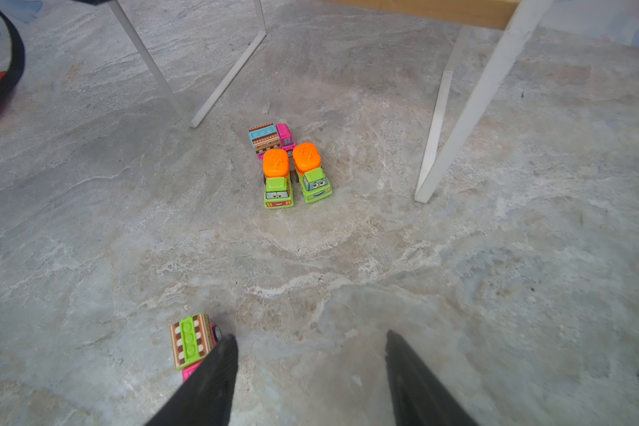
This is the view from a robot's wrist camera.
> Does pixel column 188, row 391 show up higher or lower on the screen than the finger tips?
In the picture, pixel column 188, row 391 appears lower than the finger tips.
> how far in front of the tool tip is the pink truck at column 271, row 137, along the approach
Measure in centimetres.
About 20.0 cm.
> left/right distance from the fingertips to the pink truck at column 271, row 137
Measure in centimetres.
It comes to 3.9 cm left.
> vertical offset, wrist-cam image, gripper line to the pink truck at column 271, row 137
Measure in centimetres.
Estimate: 3.2 cm up.
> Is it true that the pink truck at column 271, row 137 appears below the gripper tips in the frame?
No.
